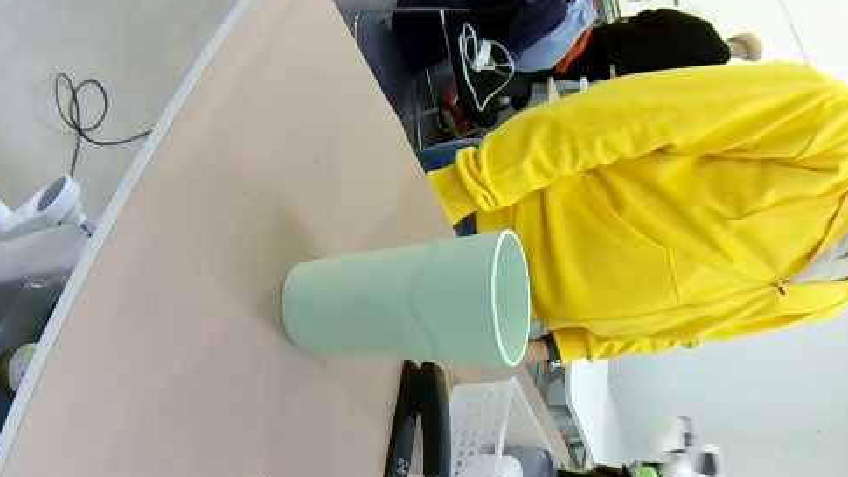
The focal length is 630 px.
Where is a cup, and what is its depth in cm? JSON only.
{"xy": [444, 299], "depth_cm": 37.8}
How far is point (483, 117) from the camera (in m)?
2.193
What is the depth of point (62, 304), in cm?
28.7
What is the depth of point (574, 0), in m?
2.602
